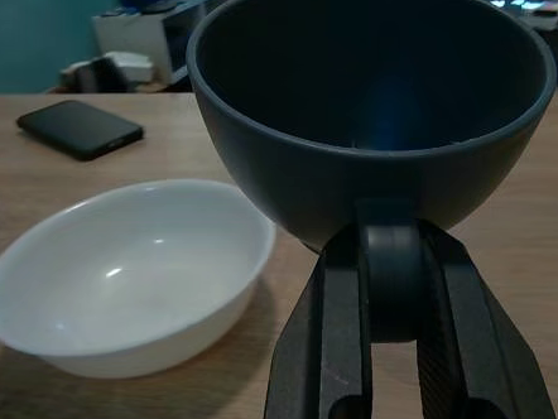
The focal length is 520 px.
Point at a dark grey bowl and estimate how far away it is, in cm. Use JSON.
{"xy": [346, 90], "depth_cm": 17.1}
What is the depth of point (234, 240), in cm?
30.0
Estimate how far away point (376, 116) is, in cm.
17.5
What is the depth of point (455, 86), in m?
0.159
